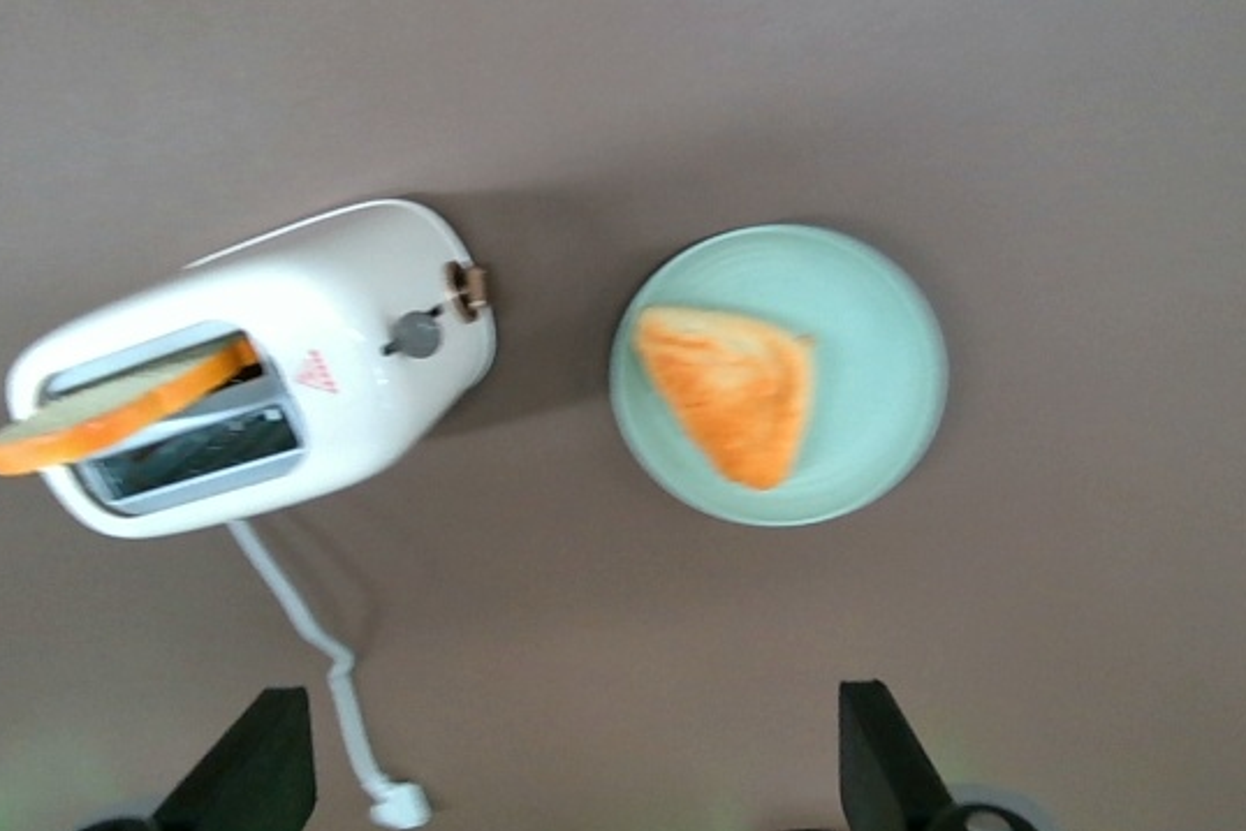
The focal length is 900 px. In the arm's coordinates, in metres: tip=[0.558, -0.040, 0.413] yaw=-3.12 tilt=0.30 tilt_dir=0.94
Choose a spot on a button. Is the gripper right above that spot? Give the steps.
Button: pixel (468, 290)
Spot straight below the gripper: (749, 211)
Error right in the picture: about -0.164 m
Error up in the picture: about -0.040 m
Picture right, in the arm's axes = (cos(yaw), sin(yaw)) = (cos(-3.12), sin(-3.12)) = (-1.000, -0.022)
Picture up, in the arm's axes = (-sin(yaw), cos(yaw)) = (0.022, -1.000)
Move = error right * picture right + error up * picture up = -0.164 * (-1.000, -0.022) + (-0.040) * (0.022, -1.000) = (0.163, 0.044) m
Goal = tip + move = (0.558, -0.040) + (0.163, 0.044) = (0.721, 0.004) m
Distance to move = sqrt(0.163^2 + 0.044^2) = 0.169 m
Lined up (within 0.02 m)? 0.169 >= 0.02, so no
